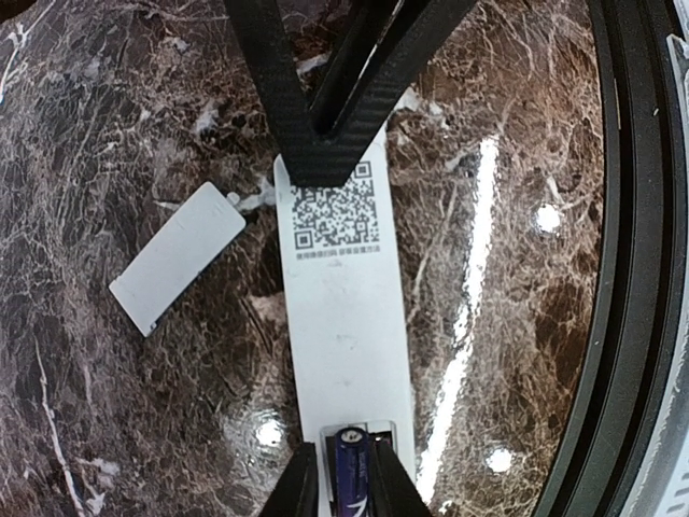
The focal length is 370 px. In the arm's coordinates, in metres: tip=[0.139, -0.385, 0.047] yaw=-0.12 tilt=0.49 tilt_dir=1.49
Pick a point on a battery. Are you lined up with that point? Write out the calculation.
Battery: at (352, 446)
Going straight down, the gripper lands at: (345, 435)
Gap right in the picture: about 0.002 m
Gap up in the picture: about -0.002 m
Picture right, in the arm's axes = (cos(yaw), sin(yaw)) = (cos(-0.12), sin(-0.12)) = (0.993, -0.120)
Picture up, in the arm's axes = (-sin(yaw), cos(yaw)) = (0.120, 0.993)
Move = gap right * picture right + gap up * picture up = 0.002 * (0.993, -0.120) + (-0.002) * (0.120, 0.993) = (0.002, -0.002) m
Goal = tip + move = (0.139, -0.385) + (0.002, -0.002) = (0.141, -0.387) m
Distance to move = sqrt(0.002^2 + (-0.002)^2) = 0.003 m
Lined up (within 0.02 m)? 0.003 < 0.02, so yes
